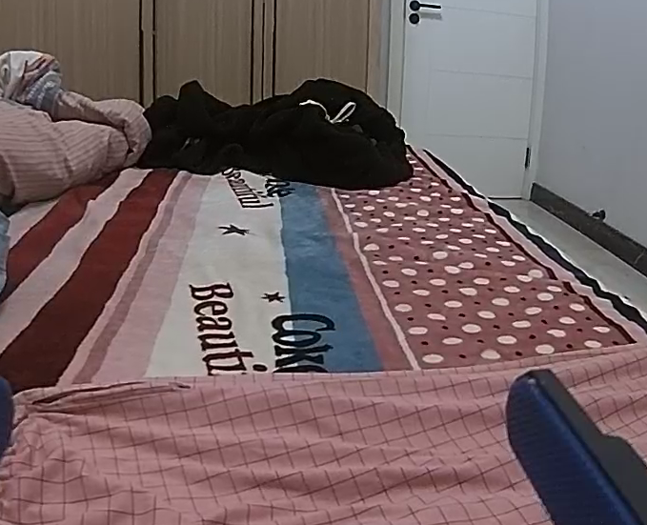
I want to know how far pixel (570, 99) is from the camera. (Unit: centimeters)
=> 268.4 centimeters.
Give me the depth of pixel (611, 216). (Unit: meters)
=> That's 2.423 meters.
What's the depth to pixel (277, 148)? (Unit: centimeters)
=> It's about 119.9 centimeters away.
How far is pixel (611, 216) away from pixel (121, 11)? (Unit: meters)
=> ~2.253 meters
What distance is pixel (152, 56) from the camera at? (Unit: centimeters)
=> Maybe 206.7 centimeters.
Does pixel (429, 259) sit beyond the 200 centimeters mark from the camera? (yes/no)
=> no
